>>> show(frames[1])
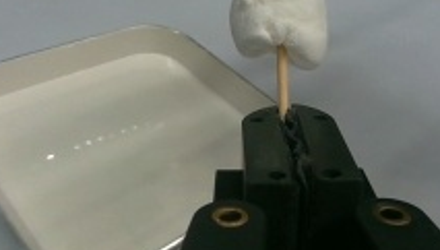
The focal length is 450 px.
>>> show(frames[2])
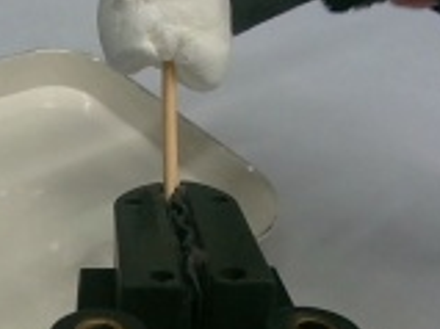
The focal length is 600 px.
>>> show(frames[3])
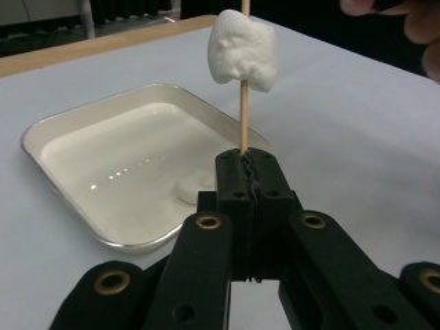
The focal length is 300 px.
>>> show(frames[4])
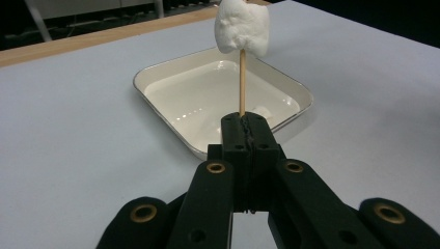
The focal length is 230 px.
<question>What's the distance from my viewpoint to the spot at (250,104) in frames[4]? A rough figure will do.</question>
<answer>Approximately 25 cm.</answer>
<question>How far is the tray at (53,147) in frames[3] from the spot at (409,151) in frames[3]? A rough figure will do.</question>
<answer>Just about 33 cm.</answer>
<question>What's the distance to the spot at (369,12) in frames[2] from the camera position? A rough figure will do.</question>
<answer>I'd estimate 50 cm.</answer>
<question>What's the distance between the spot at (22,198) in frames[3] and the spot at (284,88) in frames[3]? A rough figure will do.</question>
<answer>Best guess: 29 cm.</answer>
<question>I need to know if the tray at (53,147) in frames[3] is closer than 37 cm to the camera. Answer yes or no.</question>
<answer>Yes</answer>
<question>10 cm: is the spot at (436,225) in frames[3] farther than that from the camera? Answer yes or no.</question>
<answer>Yes</answer>
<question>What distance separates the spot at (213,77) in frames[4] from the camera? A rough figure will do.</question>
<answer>Maybe 28 cm.</answer>
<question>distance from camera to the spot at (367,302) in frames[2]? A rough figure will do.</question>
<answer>I'd estimate 25 cm.</answer>
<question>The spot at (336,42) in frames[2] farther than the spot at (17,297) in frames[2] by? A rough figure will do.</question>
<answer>Approximately 24 cm.</answer>
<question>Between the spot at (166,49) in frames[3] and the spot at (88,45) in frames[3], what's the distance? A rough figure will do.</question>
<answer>It's about 13 cm.</answer>
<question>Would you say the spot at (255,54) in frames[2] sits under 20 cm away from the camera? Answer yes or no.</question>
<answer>No</answer>
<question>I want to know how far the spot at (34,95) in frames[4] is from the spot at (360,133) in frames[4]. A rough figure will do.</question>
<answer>About 34 cm, straight-line.</answer>
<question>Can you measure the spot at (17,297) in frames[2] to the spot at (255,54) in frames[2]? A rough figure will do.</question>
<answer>Somewhere around 25 cm.</answer>
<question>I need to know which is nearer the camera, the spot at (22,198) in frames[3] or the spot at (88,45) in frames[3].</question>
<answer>the spot at (22,198) in frames[3]</answer>
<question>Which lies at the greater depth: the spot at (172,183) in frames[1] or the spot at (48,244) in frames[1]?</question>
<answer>The spot at (172,183) in frames[1], I'd say.</answer>
